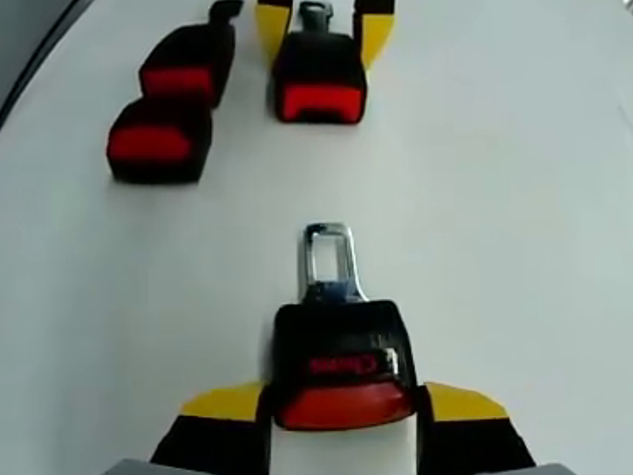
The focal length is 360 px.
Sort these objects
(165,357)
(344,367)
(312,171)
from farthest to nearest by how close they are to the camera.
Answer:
(312,171)
(165,357)
(344,367)

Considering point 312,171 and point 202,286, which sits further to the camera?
point 312,171

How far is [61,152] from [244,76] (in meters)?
0.134

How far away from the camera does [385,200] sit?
183mm

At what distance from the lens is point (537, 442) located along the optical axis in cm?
12.6

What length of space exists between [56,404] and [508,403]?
8.17 inches

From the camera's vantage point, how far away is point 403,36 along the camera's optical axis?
0.865 ft

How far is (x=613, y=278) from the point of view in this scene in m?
0.169

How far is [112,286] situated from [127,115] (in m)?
0.086

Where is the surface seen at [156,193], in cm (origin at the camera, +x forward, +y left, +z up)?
(17.5, 8.4, 2.2)

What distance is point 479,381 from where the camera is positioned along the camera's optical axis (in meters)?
0.141

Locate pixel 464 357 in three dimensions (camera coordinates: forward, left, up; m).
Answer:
(0.147, -0.066, -0.055)

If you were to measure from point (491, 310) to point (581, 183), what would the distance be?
5.27 inches

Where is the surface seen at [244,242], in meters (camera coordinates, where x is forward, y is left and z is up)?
(0.166, 0.034, -0.003)

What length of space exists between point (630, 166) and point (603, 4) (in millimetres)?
675

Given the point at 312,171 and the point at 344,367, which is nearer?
the point at 344,367

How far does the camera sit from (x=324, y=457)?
0.125 metres

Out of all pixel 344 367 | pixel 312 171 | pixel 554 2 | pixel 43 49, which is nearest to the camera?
pixel 344 367

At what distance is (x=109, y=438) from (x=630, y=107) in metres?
0.525

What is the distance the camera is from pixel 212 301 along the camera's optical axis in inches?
5.98

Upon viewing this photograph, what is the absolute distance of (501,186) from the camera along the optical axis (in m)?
0.193

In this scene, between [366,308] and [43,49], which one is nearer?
[366,308]

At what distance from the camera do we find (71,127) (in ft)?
0.636
